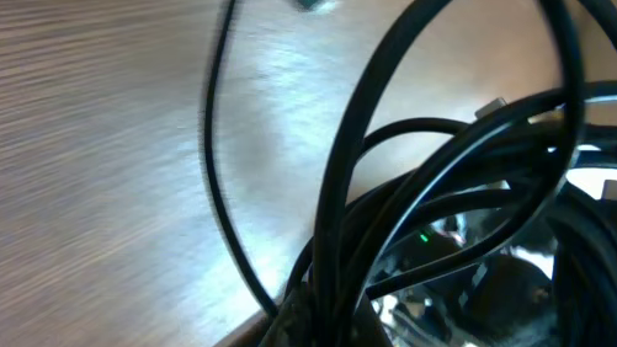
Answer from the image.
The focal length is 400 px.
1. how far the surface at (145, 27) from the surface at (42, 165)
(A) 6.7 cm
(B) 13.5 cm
A
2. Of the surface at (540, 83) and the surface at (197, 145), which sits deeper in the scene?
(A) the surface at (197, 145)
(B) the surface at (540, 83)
B
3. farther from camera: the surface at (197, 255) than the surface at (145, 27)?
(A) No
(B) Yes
B
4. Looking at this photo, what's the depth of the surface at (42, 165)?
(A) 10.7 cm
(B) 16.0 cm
B
